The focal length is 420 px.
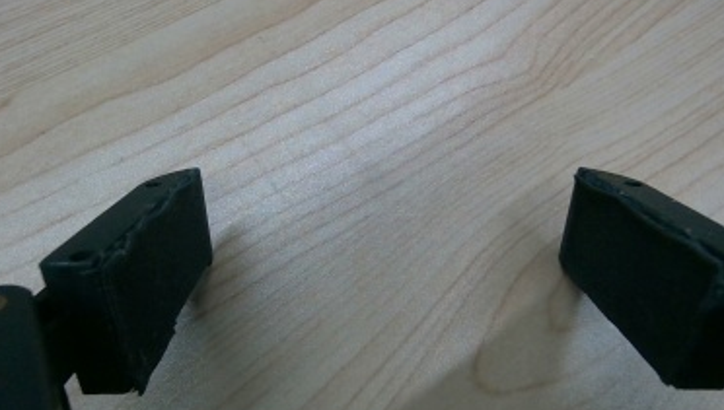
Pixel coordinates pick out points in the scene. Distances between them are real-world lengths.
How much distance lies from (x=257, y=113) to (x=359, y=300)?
0.06 metres

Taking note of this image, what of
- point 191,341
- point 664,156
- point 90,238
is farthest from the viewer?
point 664,156

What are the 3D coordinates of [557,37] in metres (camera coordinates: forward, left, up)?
(0.129, -0.060, 0.051)

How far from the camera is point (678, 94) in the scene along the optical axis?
4.78 inches

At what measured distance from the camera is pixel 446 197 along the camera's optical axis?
10.7 centimetres

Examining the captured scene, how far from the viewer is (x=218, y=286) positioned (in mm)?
96

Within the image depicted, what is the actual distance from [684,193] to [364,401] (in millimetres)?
96

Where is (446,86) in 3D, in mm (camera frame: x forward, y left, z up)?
(120, -24, 34)

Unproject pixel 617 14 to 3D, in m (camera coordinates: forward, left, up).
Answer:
(0.133, -0.081, 0.061)

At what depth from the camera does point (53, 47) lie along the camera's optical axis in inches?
4.82

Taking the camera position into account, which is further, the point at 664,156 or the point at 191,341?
the point at 664,156

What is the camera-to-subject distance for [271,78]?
120 millimetres

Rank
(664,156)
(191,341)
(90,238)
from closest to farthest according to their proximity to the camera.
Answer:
(90,238), (191,341), (664,156)

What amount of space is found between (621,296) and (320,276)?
6.0 cm

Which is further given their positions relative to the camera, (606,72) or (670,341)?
(606,72)

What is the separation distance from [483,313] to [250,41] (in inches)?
3.93

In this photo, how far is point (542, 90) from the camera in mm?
121

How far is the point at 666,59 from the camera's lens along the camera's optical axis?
127 millimetres

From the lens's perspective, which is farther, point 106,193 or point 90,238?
point 106,193

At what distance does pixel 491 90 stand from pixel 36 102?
12.7 cm

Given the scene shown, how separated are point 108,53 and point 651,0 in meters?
0.17

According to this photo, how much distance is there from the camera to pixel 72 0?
0.13 m

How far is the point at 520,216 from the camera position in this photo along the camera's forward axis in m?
0.10
